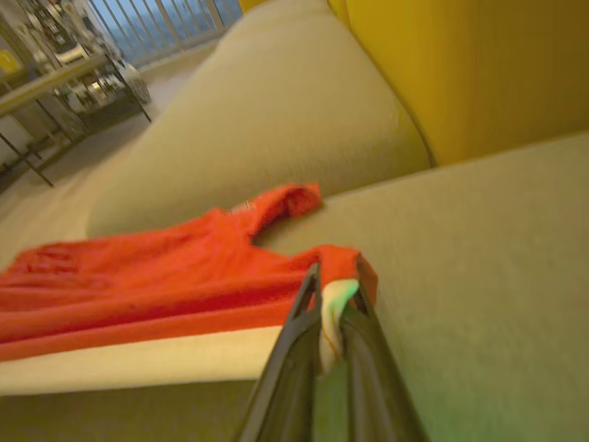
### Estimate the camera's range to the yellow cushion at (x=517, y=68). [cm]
24.6 cm

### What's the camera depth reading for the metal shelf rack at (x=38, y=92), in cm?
147.8 cm

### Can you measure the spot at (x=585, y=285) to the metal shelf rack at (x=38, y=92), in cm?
199.0 cm

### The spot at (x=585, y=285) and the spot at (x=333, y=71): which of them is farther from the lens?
the spot at (x=333, y=71)

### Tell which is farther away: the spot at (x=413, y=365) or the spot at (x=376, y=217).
the spot at (x=376, y=217)

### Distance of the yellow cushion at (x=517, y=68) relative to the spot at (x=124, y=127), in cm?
227.2 cm

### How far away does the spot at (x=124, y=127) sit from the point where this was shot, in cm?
206.3 cm

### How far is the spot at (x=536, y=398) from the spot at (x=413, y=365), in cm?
5.5 cm

